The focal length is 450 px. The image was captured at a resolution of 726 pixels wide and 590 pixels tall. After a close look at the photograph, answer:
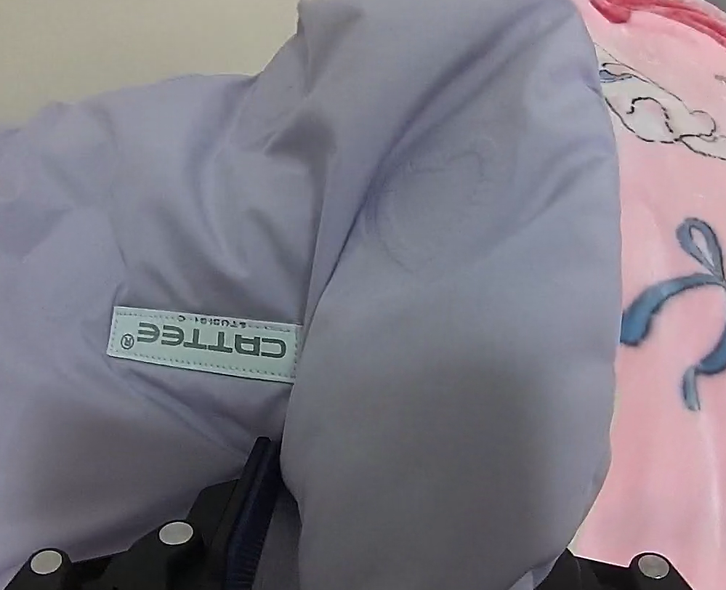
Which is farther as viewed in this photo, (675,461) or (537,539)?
(675,461)

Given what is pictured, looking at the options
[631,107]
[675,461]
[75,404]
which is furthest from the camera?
[631,107]

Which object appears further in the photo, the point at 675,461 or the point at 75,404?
the point at 675,461

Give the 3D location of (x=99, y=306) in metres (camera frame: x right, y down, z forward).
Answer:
(-0.074, 0.001, 0.111)

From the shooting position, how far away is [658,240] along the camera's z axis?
0.302 m

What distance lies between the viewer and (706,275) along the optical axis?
0.277 metres

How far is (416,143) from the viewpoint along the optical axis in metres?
0.108

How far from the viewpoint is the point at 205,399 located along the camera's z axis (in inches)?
3.94

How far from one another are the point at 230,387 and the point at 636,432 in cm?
22.8

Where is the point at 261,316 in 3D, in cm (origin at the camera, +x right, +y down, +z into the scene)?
(-2.4, 0.5, 10.6)

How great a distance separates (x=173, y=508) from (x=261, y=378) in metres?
0.041

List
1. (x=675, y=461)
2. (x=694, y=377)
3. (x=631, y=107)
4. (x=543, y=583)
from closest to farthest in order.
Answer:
(x=543, y=583) < (x=675, y=461) < (x=694, y=377) < (x=631, y=107)

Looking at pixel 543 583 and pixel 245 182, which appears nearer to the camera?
pixel 543 583

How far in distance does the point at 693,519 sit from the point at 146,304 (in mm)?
280

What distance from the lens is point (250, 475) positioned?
86 mm

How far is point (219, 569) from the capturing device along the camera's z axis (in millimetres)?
62

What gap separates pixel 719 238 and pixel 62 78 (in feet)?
2.100

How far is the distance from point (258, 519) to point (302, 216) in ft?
0.235

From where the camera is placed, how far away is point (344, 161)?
4.16 inches

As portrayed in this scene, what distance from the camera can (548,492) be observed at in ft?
0.203

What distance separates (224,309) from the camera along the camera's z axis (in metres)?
0.108

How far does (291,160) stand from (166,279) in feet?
0.152

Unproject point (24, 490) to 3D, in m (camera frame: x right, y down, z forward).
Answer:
(-0.094, 0.051, 0.088)
